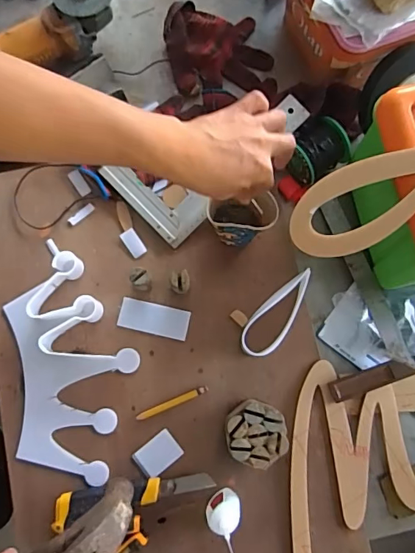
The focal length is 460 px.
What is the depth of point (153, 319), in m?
0.610
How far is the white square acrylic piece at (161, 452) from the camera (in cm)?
58.0
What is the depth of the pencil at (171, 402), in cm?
59.0
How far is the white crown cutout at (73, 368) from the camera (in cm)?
58.4
